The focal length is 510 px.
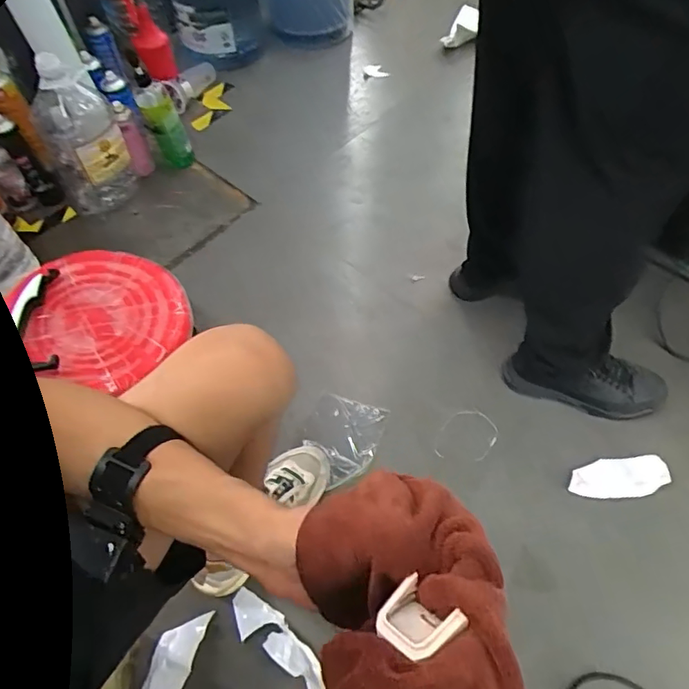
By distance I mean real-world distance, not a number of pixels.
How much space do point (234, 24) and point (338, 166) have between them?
19.87 inches

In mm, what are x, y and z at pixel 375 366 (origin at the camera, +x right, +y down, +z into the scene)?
(63, 44, 1044)

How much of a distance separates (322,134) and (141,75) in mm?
508

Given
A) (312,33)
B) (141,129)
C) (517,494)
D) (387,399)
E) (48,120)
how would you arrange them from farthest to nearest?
(312,33)
(141,129)
(48,120)
(387,399)
(517,494)

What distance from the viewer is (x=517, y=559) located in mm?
805

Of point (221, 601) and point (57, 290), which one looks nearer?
point (221, 601)

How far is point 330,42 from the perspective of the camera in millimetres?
1530

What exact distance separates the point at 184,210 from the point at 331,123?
0.507 meters

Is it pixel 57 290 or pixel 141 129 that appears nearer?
pixel 57 290

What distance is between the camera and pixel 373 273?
45.23 inches

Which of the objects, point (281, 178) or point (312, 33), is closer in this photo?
point (281, 178)

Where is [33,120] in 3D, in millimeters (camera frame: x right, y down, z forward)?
(-673, -484, 1108)

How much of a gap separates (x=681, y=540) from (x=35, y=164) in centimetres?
151.2

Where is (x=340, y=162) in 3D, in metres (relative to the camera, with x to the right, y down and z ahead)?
(-0.010, -0.484, 1.365)

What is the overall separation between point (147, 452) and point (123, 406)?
54mm

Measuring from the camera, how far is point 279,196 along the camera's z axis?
1301 millimetres

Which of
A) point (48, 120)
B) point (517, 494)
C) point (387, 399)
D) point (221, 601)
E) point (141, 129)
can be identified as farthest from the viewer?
point (141, 129)

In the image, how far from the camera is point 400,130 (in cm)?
130.9

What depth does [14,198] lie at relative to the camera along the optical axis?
3.890 ft

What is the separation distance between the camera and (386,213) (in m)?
1.266

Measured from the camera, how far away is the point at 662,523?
2.684 ft

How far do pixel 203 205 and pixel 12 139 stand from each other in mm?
432

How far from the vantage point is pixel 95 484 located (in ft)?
1.185
